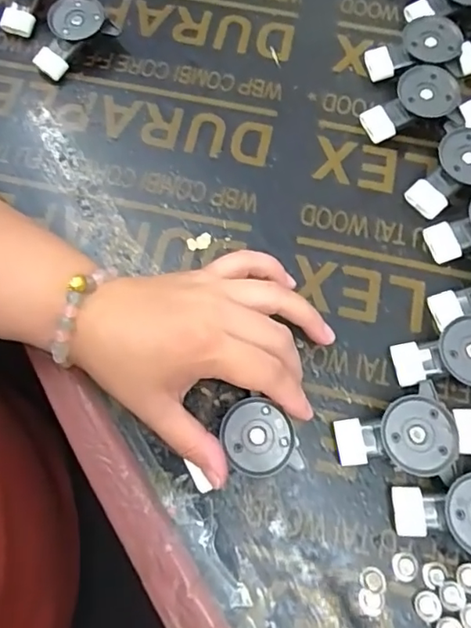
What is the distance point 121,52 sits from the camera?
412 mm

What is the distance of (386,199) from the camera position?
397mm

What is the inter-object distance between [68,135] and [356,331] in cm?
25.6

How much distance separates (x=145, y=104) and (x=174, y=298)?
0.614 feet

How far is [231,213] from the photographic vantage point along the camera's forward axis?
391 millimetres

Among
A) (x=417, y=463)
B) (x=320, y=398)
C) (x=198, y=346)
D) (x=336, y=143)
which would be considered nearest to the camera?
(x=198, y=346)

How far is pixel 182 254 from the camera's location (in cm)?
38.4

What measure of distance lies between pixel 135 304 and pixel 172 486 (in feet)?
0.389

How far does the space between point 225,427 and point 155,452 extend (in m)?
0.053

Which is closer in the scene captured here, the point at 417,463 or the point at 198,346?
the point at 198,346

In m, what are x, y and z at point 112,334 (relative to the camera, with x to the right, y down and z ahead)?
(-0.069, 0.010, 0.304)

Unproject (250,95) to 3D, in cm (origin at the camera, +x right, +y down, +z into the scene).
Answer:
(1.2, -17.2, 41.1)

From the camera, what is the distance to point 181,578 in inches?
12.98

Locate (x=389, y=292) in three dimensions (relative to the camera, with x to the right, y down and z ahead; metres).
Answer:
(0.105, -0.017, 0.383)

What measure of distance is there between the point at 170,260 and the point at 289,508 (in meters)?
0.174

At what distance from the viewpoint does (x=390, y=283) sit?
38.5cm

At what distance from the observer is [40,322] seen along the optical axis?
31.2 cm

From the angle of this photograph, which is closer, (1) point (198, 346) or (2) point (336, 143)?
(1) point (198, 346)

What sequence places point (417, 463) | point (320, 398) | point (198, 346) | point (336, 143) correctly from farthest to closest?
point (336, 143)
point (320, 398)
point (417, 463)
point (198, 346)

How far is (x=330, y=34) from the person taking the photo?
429 mm

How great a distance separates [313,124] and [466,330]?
0.606 feet

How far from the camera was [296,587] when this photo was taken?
339mm

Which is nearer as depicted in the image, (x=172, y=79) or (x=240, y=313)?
(x=240, y=313)
